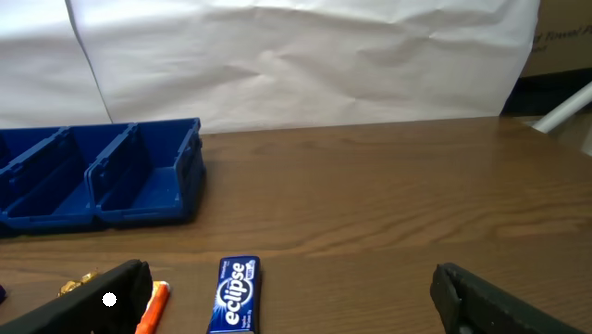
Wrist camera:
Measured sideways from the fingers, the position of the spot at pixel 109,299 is 47 mm left.
